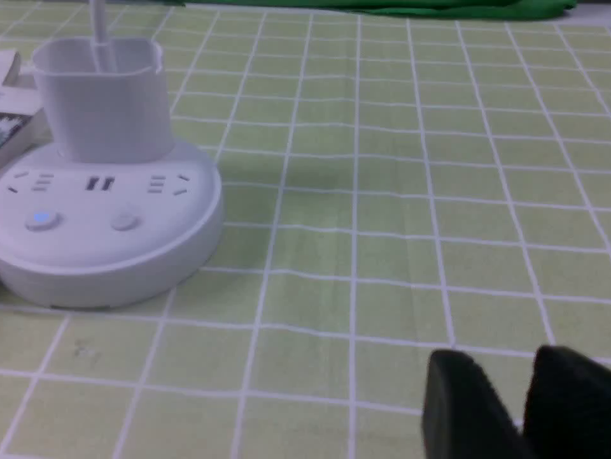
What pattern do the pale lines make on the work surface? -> a grid of squares
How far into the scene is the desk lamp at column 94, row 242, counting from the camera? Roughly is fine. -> ~28 cm
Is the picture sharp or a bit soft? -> a bit soft and grainy
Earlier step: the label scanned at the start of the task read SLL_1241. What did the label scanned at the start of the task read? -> The scanned label read SLL_1241.
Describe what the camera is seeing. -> A white device with a round base, buttons and an upright stem stands on a pale green surface with a grid pattern, with black gripper fingers at the lower right and green material along the top edge.
